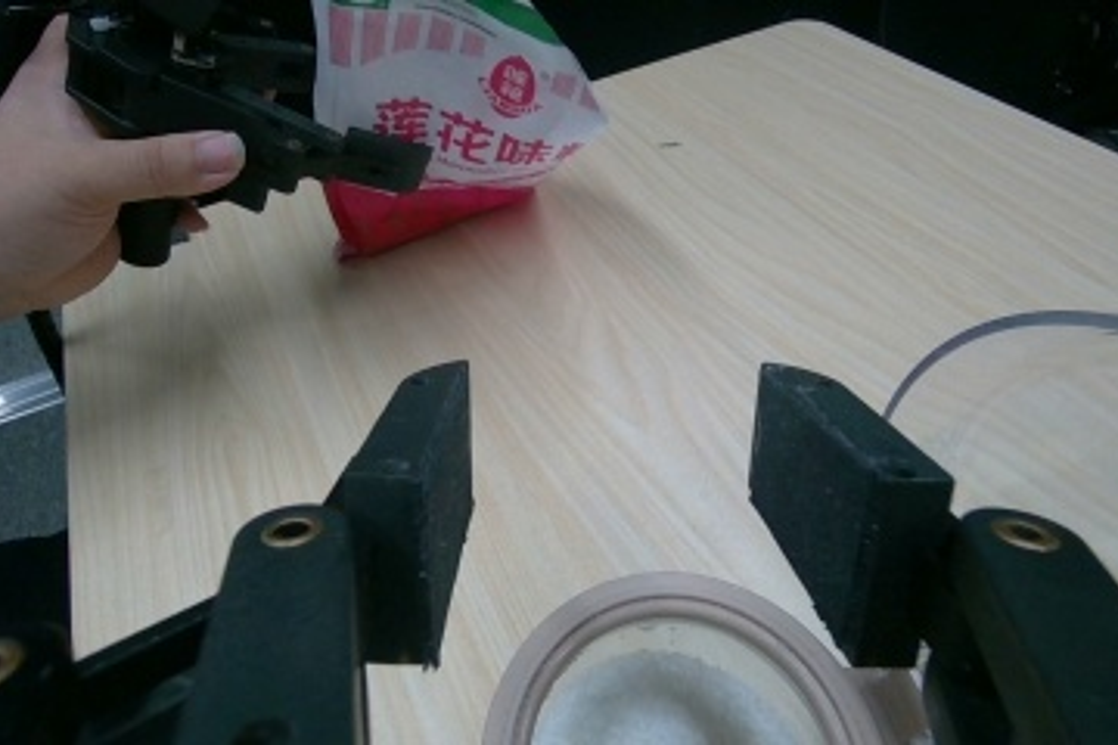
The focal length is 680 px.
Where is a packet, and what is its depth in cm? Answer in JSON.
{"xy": [448, 72], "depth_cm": 28.7}
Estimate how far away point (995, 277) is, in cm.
34.1
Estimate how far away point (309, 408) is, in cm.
31.7
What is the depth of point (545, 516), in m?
0.270
